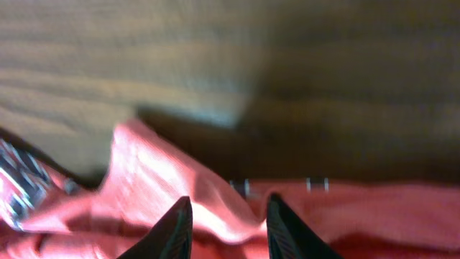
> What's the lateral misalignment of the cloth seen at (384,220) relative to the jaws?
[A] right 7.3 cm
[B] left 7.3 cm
A
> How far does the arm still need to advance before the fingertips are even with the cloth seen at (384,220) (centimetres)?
0.9 cm.
